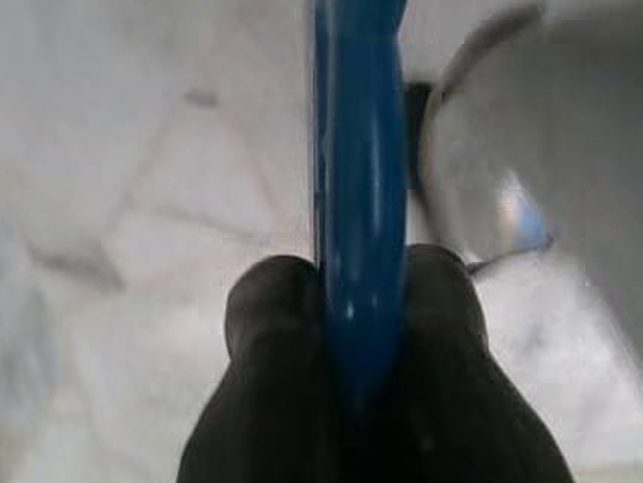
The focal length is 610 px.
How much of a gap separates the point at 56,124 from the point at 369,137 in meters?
0.642

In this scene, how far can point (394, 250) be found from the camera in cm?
6.7

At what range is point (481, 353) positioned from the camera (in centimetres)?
6.9

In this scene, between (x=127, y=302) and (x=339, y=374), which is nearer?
(x=339, y=374)

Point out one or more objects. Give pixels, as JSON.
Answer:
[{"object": "blue hanger", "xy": [359, 124]}]

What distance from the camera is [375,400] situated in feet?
0.229

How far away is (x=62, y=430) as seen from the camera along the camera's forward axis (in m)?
0.728

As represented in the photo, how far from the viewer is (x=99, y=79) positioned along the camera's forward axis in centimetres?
61.2

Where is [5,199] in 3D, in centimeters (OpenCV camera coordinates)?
(-35.3, -4.7, 66.0)

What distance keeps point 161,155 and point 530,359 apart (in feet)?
1.433

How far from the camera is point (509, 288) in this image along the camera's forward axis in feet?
2.005

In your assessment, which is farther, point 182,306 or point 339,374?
point 182,306

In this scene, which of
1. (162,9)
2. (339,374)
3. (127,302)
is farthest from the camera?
(127,302)

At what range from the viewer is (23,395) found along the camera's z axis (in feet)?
2.374

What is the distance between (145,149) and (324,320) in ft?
1.939

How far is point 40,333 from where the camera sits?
0.696m

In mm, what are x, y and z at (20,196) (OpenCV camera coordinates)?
(-334, -50, 656)

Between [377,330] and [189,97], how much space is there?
57.5 centimetres
